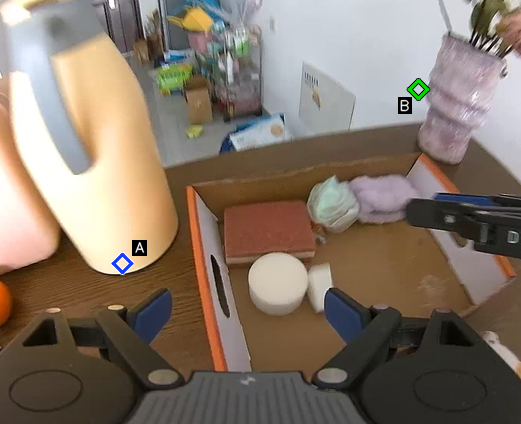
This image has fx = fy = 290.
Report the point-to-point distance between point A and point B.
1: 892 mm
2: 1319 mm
1
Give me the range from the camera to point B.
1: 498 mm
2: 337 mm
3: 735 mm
3
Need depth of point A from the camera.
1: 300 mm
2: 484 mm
1
